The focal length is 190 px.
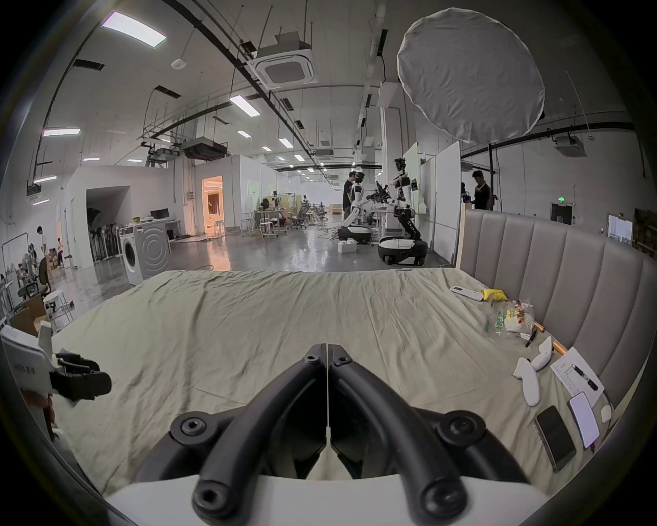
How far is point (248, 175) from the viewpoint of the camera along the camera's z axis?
259.67 inches

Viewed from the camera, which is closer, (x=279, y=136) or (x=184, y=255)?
(x=184, y=255)

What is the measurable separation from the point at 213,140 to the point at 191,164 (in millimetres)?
1436

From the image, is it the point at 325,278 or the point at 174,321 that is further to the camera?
the point at 325,278

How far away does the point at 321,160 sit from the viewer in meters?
6.995

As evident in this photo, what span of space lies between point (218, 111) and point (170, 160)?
2.654m

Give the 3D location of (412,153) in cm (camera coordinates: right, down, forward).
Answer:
(174.3, -227.3, 340.4)

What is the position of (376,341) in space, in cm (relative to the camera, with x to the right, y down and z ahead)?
(12.6, 20.9, 47.9)

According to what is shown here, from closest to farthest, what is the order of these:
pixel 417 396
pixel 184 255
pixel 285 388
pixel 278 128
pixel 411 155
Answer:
pixel 285 388 → pixel 417 396 → pixel 411 155 → pixel 184 255 → pixel 278 128

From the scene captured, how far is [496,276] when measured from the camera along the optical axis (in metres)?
0.652

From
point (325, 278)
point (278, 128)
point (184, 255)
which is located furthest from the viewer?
point (278, 128)

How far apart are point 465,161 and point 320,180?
6951 mm

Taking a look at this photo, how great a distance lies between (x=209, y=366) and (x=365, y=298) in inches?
22.35

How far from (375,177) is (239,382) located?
7457 millimetres

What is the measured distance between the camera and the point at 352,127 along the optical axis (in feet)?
20.946

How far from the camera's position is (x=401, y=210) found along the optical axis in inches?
98.36

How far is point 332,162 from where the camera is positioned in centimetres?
699.1

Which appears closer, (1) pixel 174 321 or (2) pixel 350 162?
(1) pixel 174 321

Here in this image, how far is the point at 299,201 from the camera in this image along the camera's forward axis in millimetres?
6839

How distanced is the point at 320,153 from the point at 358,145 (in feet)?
4.965

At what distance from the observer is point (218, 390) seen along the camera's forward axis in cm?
30.4

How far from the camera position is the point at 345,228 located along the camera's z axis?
4072 mm

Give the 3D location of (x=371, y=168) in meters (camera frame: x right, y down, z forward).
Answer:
(1.585, -3.531, 6.657)
